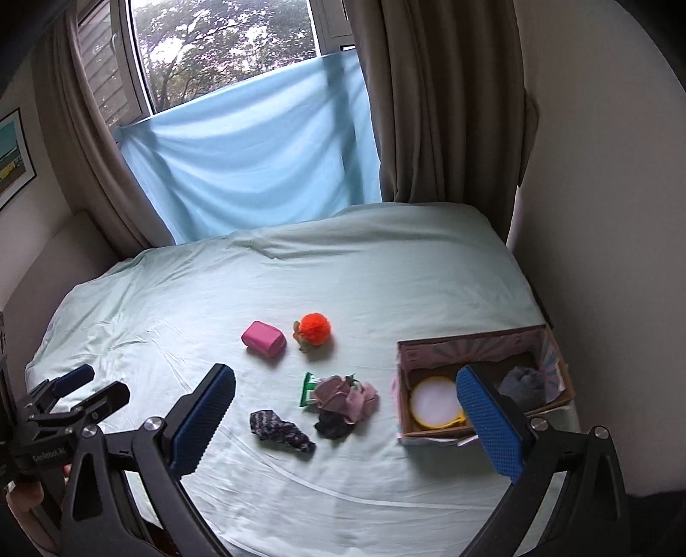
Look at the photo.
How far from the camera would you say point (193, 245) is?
About 96.6 cm.
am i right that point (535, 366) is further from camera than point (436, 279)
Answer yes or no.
No.
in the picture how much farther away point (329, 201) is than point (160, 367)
About 51.4 cm.
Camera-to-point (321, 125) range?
About 86.7 cm.
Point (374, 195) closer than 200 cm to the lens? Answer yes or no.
Yes.
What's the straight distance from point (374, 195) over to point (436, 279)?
About 58.0 cm.
